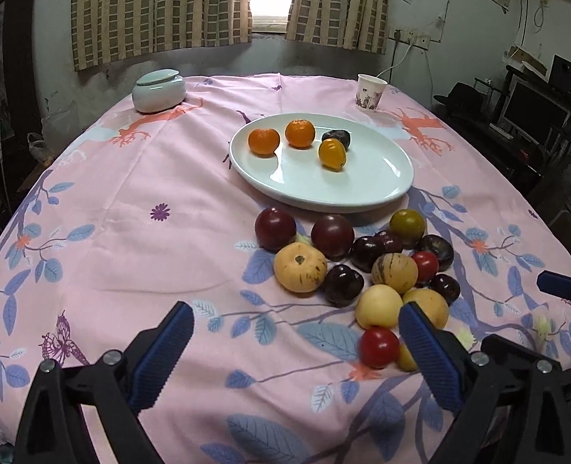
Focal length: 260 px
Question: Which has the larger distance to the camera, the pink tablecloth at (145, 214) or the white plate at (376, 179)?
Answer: The white plate

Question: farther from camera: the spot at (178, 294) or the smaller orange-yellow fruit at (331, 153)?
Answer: The smaller orange-yellow fruit at (331, 153)

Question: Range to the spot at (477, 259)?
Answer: About 0.255 m

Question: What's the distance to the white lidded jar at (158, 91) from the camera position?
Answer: About 0.488 m

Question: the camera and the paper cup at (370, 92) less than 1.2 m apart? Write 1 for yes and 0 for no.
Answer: 1

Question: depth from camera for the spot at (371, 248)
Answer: About 0.231 m

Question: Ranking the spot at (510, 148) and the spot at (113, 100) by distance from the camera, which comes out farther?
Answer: The spot at (113, 100)

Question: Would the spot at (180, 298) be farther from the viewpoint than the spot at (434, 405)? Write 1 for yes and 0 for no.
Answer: 1

